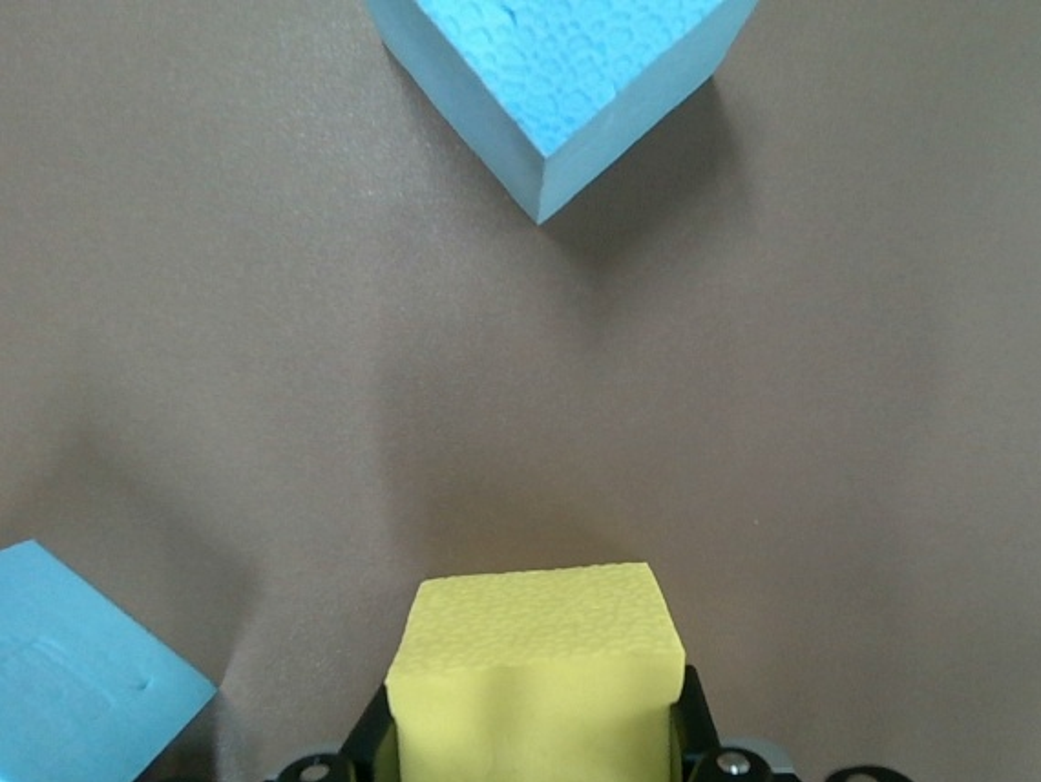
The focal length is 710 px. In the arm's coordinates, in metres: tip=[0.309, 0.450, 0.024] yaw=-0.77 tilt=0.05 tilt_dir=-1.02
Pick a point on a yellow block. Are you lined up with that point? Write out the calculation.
Yellow block: pixel (536, 722)
Where the gripper would land: (542, 698)
Offset right in the image ~ -0.001 m
Offset up in the image ~ 0.013 m, after correcting for the viewing angle (in raw pixels, the point is below the landing spot)
Image right, in the arm's axes = (cos(yaw), sin(yaw)) = (cos(-0.77), sin(-0.77)) = (0.718, -0.696)
Image up, in the arm's axes = (-sin(yaw), cos(yaw)) = (0.696, 0.718)
Move = offset right * image right + offset up * image up = -0.001 * (0.718, -0.696) + 0.013 * (0.696, 0.718) = (0.008, 0.010) m
Target = tip + move = (0.309, 0.450) + (0.008, 0.010) = (0.317, 0.460) m
Distance to move = sqrt(0.008**2 + 0.010**2) = 0.013 m
Lined up (within 0.02 m)? 0.013 < 0.02, so yes
